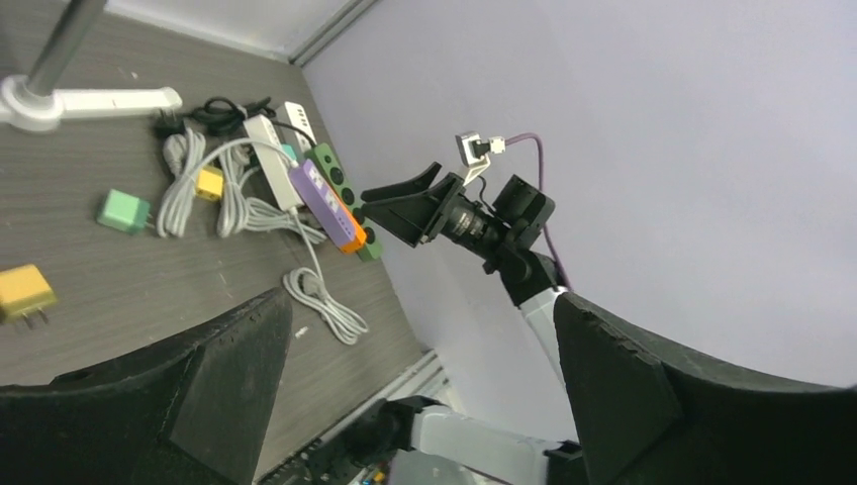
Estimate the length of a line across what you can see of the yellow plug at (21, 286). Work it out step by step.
True size ≈ 4.7 cm
Edge pixels: (16, 267), (29, 313)
Size in the image = √((29 - 16)² + (313 - 267)²) = 48 px
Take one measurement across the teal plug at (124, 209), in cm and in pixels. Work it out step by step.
True size ≈ 4.4 cm
Edge pixels: (118, 229), (130, 195)
Size in the image = √((130 - 118)² + (229 - 195)²) = 36 px
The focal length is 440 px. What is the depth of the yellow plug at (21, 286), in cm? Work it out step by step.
Depth = focal length · true size / size in the image = 440 · 4.7 / 48 = 43.1 cm
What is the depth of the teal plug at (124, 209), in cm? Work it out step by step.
Depth = focal length · true size / size in the image = 440 · 4.4 / 36 = 53.8 cm
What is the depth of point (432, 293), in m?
0.95
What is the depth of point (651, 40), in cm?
68.7
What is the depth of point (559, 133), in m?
0.77
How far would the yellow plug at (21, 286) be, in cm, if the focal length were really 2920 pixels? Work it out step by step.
Depth = focal length · true size / size in the image = 2920 · 4.7 / 48 = 285.9 cm
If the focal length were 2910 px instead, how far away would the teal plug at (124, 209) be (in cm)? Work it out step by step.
Depth = focal length · true size / size in the image = 2910 · 4.4 / 36 = 355.7 cm
